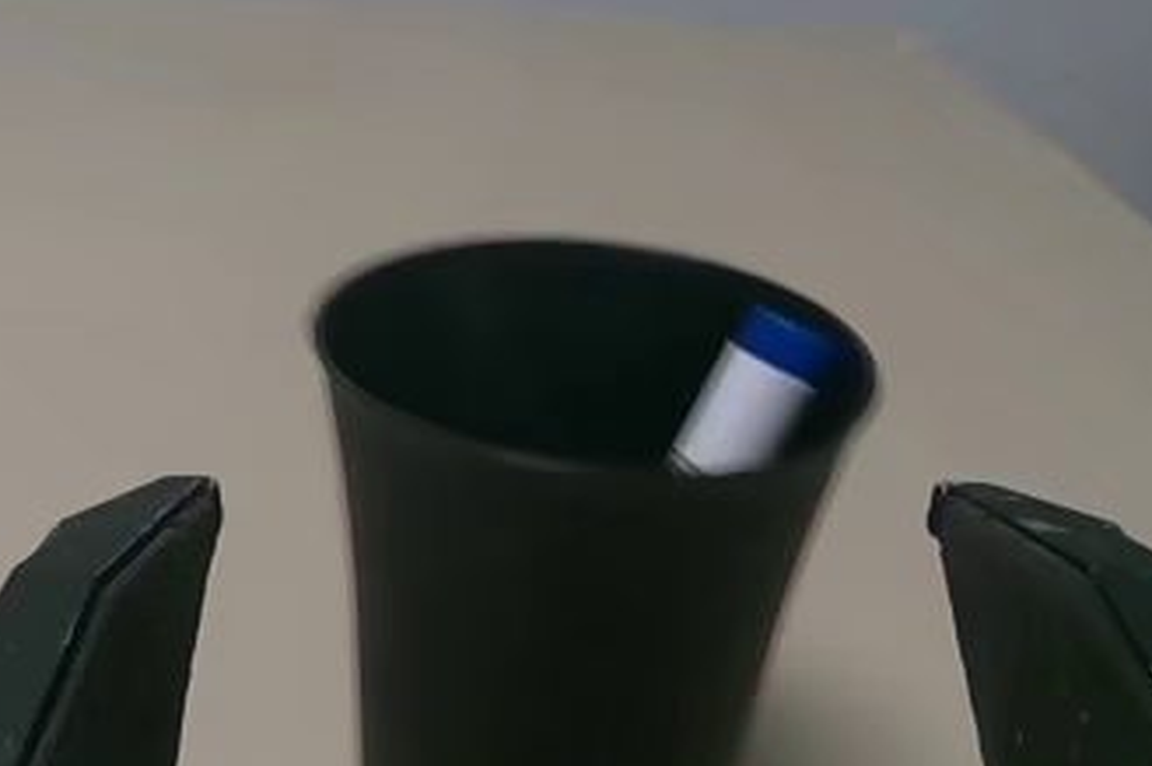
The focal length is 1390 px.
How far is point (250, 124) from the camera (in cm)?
71.0
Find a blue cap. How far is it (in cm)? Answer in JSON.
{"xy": [782, 341], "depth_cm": 21.4}
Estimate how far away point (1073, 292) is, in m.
0.56
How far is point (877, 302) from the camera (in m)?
0.54
